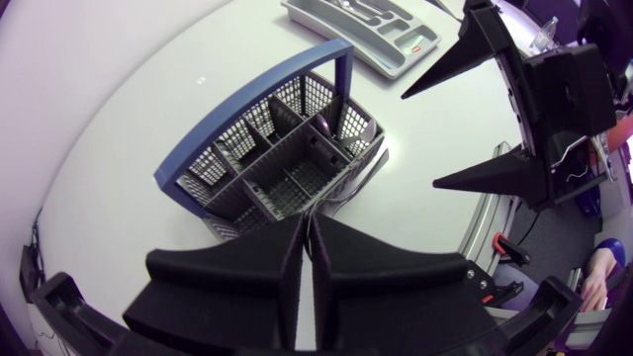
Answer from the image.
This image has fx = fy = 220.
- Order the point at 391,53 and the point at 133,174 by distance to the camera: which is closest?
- the point at 133,174
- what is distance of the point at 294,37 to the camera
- 492mm
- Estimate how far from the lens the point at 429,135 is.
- 385mm
